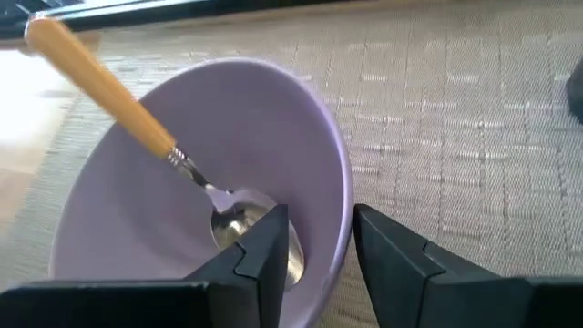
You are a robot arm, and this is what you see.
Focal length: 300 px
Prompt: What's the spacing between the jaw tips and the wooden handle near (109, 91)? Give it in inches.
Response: Around 4.1 in

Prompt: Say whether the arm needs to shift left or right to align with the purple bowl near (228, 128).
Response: Left

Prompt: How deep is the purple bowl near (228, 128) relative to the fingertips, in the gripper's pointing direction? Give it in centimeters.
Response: Around 6.0 cm

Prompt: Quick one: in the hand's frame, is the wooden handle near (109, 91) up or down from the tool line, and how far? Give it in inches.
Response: Up by 1.6 in

